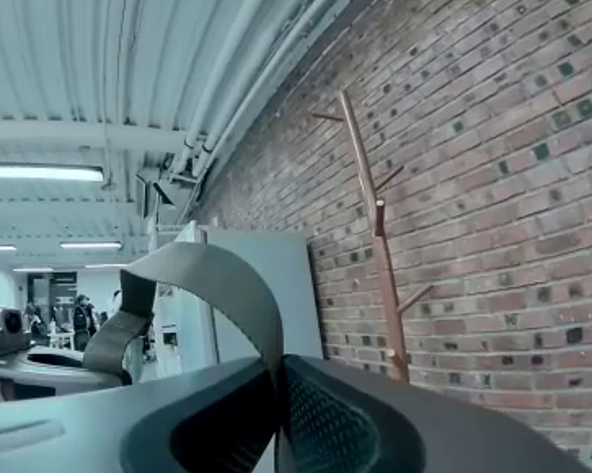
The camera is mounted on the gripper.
Along the camera's viewing axis, point (134, 221) is 3.6 m out.
Straight-line distance, point (418, 234) to point (271, 82): 1.4 m.
The scene depth at point (271, 82) is 1.5 m.
Point (92, 204) lies at a distance from point (240, 349) of about 3.7 m.
The scene depth at point (418, 234) is 0.8 m.
